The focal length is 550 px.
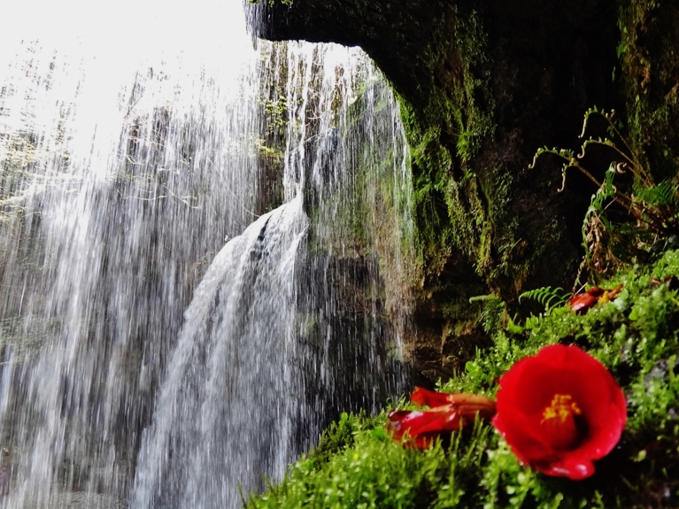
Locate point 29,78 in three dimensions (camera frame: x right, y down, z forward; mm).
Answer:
(-7643, -4344, 13748)

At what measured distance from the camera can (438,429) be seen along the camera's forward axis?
1394 millimetres

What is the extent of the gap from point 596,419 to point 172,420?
33.8 ft

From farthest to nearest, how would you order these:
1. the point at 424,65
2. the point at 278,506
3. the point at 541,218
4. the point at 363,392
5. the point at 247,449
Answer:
1. the point at 247,449
2. the point at 363,392
3. the point at 424,65
4. the point at 541,218
5. the point at 278,506

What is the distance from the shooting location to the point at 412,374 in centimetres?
668

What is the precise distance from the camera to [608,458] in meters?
1.14

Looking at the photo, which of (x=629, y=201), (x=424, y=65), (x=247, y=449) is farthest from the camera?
(x=247, y=449)

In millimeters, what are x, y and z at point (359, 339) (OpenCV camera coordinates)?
(274, 1140, 7341)

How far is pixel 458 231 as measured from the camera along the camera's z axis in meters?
5.02

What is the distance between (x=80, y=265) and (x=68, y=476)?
4.88 metres

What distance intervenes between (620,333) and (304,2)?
3.98 meters

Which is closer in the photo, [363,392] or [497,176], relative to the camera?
[497,176]

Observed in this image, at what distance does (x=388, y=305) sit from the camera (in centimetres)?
644

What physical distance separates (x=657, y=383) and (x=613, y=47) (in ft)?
9.98

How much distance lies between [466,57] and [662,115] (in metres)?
1.58

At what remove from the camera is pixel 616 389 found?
3.70 ft

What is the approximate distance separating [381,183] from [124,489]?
31.7 ft

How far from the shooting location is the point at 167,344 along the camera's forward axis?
40.2ft

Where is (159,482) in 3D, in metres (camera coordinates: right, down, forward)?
(-3.56, 4.51, 10.82)

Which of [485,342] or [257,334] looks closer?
[485,342]

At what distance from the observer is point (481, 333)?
5.31 meters

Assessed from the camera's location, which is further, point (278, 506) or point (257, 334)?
point (257, 334)

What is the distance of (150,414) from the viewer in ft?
39.4
